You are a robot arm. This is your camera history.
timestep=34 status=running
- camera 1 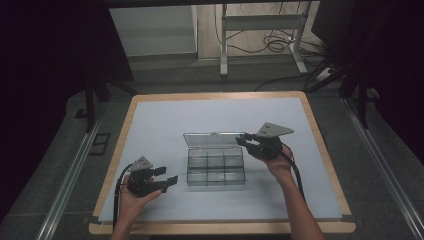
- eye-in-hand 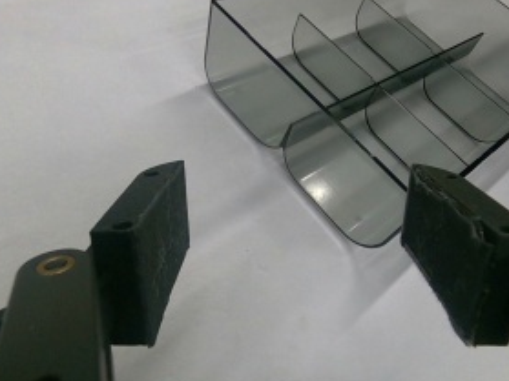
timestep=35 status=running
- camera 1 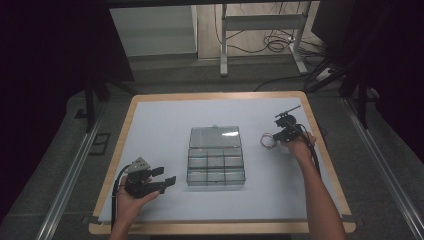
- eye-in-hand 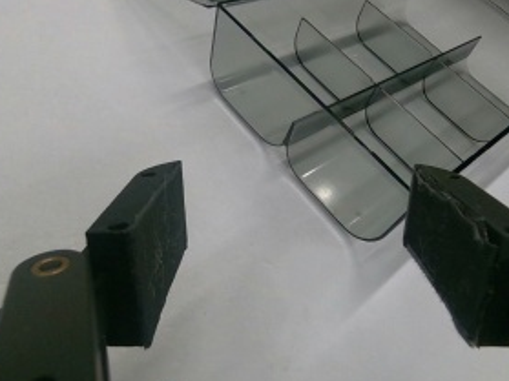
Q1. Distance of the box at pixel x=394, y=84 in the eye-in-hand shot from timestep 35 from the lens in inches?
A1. 8.8 inches

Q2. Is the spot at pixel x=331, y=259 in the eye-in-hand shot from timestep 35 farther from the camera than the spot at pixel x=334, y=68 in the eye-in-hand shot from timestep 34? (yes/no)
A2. no

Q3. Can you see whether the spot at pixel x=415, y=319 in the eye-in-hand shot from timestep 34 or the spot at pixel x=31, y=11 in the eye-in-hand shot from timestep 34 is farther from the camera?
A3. the spot at pixel x=31, y=11 in the eye-in-hand shot from timestep 34

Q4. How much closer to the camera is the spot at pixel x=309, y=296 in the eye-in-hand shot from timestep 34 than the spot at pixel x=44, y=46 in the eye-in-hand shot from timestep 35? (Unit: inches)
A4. 1.9 inches

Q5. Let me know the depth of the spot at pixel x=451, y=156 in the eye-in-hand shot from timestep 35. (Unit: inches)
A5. 8.8 inches

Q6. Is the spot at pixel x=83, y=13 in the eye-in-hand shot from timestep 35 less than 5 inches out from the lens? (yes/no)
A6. no

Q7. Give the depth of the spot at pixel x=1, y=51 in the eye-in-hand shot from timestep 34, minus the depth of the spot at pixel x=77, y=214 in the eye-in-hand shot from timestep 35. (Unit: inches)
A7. 1.3 inches

